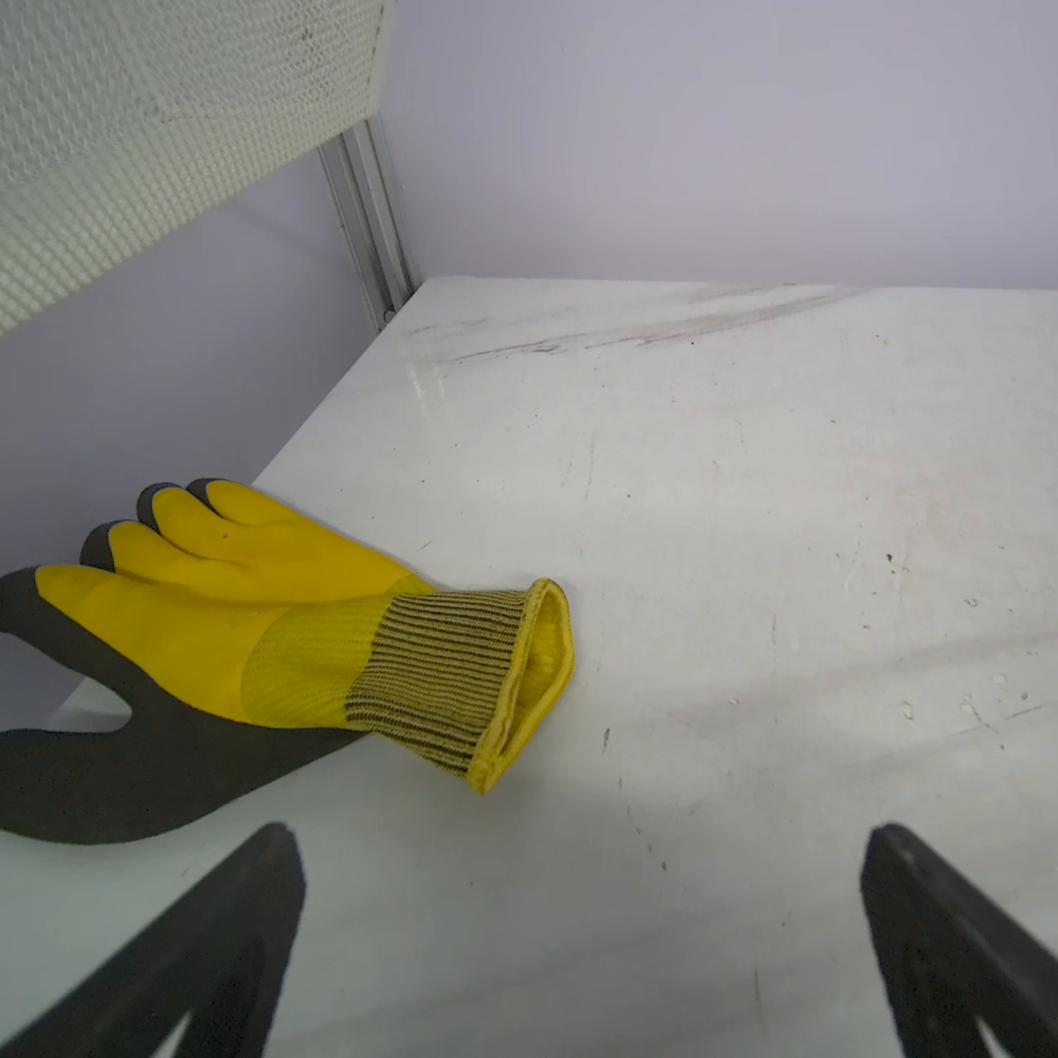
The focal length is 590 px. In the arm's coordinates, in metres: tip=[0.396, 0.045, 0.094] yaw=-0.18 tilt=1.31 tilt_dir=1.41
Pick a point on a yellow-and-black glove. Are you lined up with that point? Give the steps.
Yellow-and-black glove: at (233, 641)
Where the gripper would land if lowered straight down: (627, 984)
Gap right in the picture ≈ -0.130 m
Gap up in the picture ≈ 0.088 m
Picture right, in the arm's axes = (cos(yaw), sin(yaw)) = (cos(-0.18), sin(-0.18)) = (0.984, -0.179)
Picture up, in the arm's axes = (-sin(yaw), cos(yaw)) = (0.179, 0.984)
Move = gap right × picture right + gap up × picture up = -0.130 × (0.984, -0.179) + 0.088 × (0.179, 0.984) = (-0.112, 0.110) m
Goal = tip + move = (0.396, 0.045) + (-0.112, 0.110) = (0.284, 0.155) m
Distance to move = √((-0.112)² + 0.110²) = 0.157 m
Lined up (within 0.02 m)? 0.157 ≥ 0.02, so no
